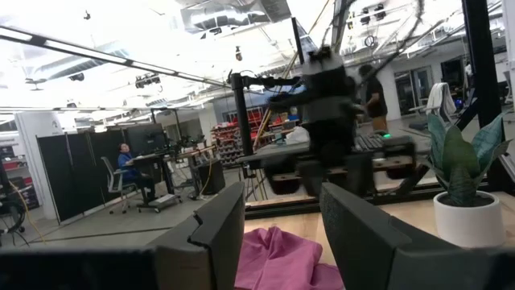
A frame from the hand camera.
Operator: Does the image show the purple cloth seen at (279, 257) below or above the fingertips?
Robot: Below
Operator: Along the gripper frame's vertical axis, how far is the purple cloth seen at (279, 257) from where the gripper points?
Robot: Down by 32.2 centimetres
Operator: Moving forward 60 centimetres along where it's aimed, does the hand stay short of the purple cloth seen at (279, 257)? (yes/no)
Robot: No
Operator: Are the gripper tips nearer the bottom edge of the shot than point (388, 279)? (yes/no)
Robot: No
